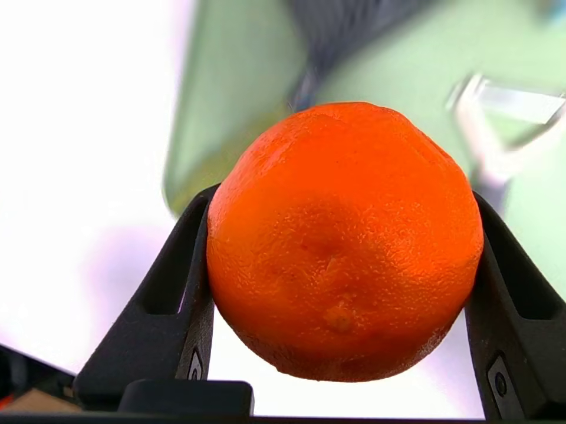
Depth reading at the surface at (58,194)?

It's 33.7 cm away.

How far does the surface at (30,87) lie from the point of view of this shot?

33.9 cm or so.

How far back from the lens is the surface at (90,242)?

Roughly 33.2 cm from the viewpoint.

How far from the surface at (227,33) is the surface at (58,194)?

The distance is about 19.8 cm.

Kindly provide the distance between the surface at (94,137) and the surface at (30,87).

The distance is about 7.6 cm.

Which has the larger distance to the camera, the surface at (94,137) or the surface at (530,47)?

The farther one is the surface at (94,137).

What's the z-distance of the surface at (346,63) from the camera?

Estimated at 26.8 cm.

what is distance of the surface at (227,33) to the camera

Roughly 28.8 cm.

